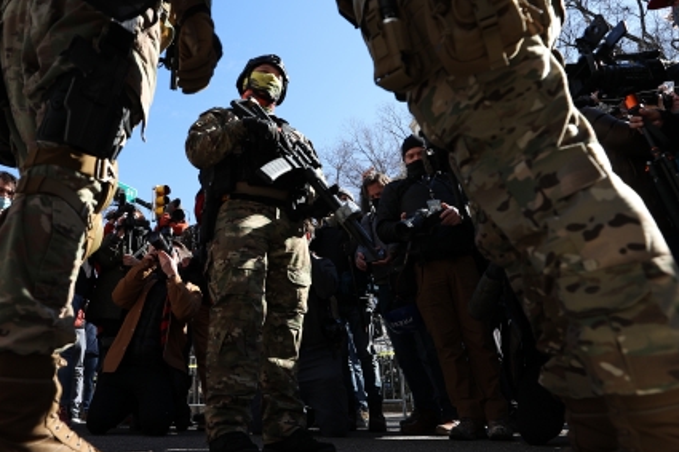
Jaw opening for the tactical glove @ 197,51? Measure in metres. Tell me briefly.
Answer:
0.09 metres or so.
Which is at less depth: the video camera @ 614,64 or the tactical glove @ 197,51? Answer in a sentence.
Answer:
The tactical glove is nearer.
What is the distance between the tactical glove @ 197,51 and the tan combat boot @ 31,444, measured point to point? Measure in metres. Tell me briefly.
Answer:
approx 0.85 metres
For this image, determine the depth of the tan combat boot @ 31,444. Measure in metres. Tell me briefly.
Answer:
Roughly 1.17 metres.
